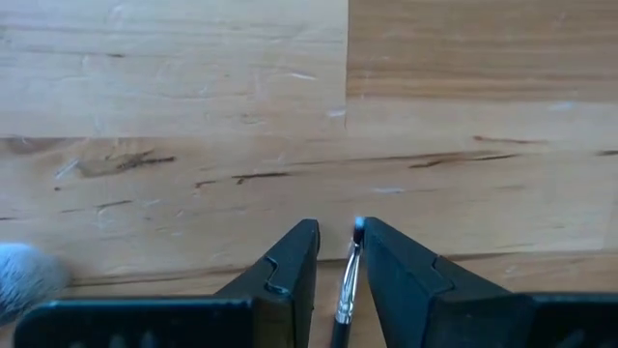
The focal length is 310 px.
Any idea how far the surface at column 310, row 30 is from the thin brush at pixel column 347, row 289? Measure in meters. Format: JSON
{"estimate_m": 0.083}
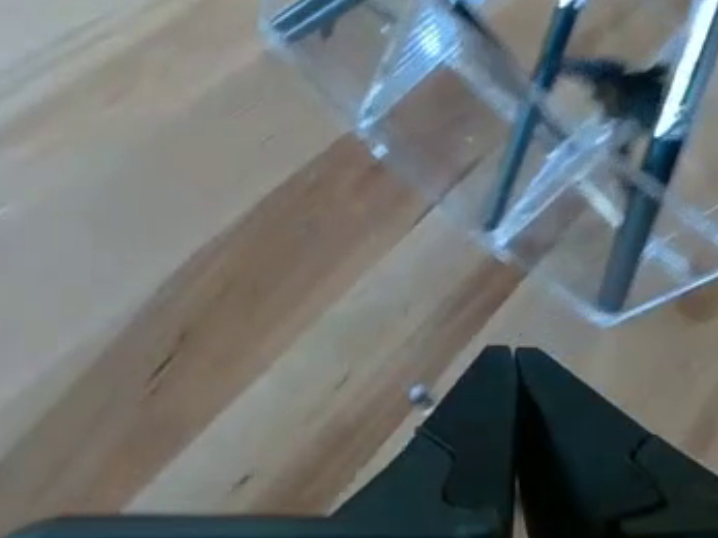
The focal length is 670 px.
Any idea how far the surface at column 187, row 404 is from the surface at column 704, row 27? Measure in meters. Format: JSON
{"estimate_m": 0.197}
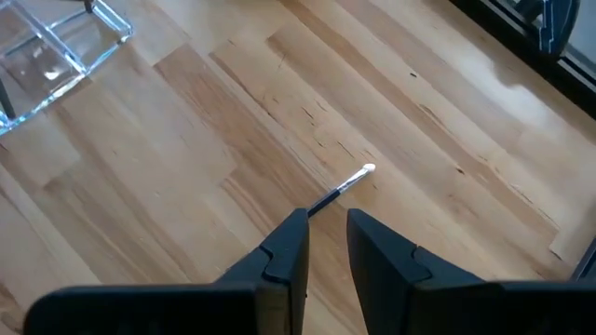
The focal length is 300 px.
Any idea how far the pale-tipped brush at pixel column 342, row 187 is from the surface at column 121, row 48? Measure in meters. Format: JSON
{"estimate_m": 0.226}
